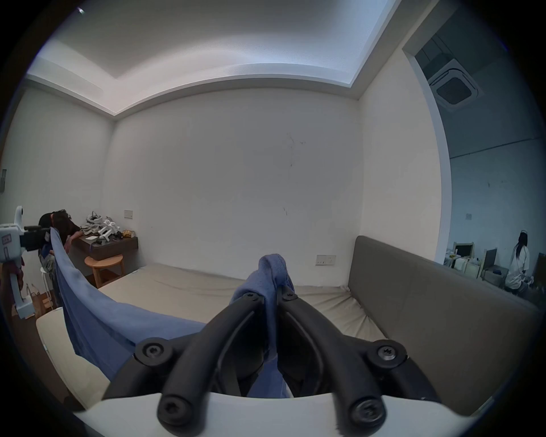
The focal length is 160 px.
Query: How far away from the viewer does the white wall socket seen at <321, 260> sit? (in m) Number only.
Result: 1.354
